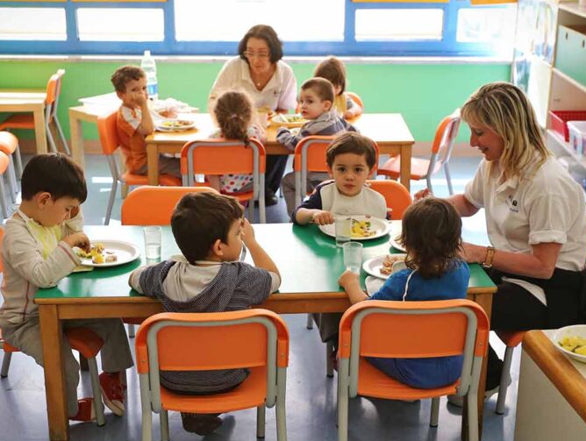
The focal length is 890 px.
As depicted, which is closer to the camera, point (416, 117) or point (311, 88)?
point (311, 88)

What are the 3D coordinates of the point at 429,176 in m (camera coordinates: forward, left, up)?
(5.20, -0.80, 0.26)

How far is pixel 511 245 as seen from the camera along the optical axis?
3138 mm

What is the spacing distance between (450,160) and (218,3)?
7.11 feet

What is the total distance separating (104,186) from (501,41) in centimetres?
326

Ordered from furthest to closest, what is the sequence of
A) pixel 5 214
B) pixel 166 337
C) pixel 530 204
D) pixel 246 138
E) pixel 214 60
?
pixel 214 60 > pixel 5 214 > pixel 246 138 > pixel 530 204 > pixel 166 337

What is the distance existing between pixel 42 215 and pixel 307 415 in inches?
47.0

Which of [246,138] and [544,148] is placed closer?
[544,148]

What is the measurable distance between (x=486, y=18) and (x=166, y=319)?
17.4ft

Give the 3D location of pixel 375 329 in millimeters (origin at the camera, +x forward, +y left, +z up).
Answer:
(2497, -233, -306)

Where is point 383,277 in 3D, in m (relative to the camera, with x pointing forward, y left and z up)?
(2.78, -0.28, -0.18)

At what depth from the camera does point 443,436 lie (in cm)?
311

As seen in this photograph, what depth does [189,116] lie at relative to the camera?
17.5ft

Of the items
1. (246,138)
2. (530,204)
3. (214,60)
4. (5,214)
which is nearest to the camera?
(530,204)

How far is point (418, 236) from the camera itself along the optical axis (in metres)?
2.59

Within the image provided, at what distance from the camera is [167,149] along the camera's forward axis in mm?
4740

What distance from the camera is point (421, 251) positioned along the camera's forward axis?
2.60 meters

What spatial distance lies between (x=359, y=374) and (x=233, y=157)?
6.81 feet

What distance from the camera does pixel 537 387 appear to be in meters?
2.65

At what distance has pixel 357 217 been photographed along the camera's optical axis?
10.8ft

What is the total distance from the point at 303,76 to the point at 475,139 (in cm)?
386

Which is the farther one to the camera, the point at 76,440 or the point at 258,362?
the point at 76,440

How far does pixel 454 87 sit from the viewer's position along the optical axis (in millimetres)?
6907
